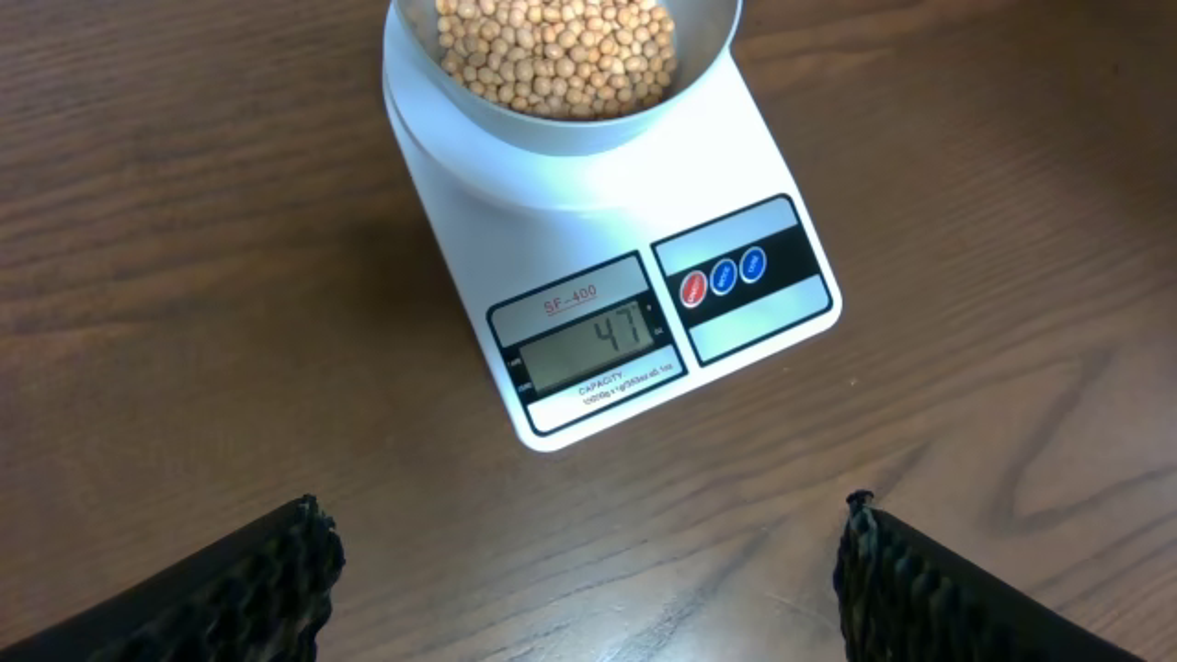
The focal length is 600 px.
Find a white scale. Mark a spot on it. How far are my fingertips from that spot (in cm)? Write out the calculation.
Where the fingertips would meet: at (587, 543), depth ≈ 9.5 cm
White scale: at (607, 219), depth ≈ 24.6 cm
Ahead = object depth - fingertip depth = 24.6 - 9.5 = 15.1 cm
Right of the fingertips ≈ 0.7 cm
Down from the fingertips ≈ -8.0 cm
Distance = sqrt(ahead^2 + right^2 + down^2) = sqrt(15.1^2 + 0.7^2 + (-8.0)^2) = 17.1 cm
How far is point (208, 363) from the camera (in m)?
0.24
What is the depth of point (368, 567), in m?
0.23
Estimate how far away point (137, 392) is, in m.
0.23
